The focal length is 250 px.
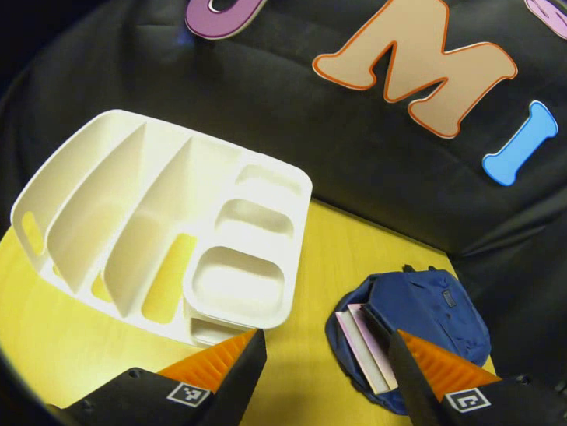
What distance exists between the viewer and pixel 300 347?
1.138 feet

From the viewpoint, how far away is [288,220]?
0.292m

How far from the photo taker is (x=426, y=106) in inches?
14.67

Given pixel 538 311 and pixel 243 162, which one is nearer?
pixel 243 162

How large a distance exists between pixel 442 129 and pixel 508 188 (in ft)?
0.913

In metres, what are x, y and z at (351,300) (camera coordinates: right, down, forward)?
(0.107, 0.160, 0.368)

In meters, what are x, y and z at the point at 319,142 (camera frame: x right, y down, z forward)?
(0.067, -0.164, 0.485)

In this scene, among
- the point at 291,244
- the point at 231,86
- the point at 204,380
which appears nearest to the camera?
the point at 204,380

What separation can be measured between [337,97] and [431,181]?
0.302 meters

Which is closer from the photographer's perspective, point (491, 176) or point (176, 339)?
point (176, 339)

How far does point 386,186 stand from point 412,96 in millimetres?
250

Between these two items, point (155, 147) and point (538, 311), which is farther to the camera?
point (538, 311)

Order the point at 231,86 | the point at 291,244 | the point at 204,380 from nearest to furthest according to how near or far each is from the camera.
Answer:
the point at 204,380
the point at 291,244
the point at 231,86

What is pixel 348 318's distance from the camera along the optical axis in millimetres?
337

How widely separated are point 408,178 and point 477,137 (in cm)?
19.6

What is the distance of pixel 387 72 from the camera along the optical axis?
33.8 centimetres

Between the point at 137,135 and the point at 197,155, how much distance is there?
10.6cm

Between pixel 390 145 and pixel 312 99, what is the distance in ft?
0.631

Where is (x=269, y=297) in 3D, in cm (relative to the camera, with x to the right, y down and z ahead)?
(-1.6, 9.2, 23.1)

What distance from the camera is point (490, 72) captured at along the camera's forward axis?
0.271 metres

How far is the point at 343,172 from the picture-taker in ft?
1.778

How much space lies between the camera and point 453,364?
71 mm

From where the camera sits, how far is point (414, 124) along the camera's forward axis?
411mm
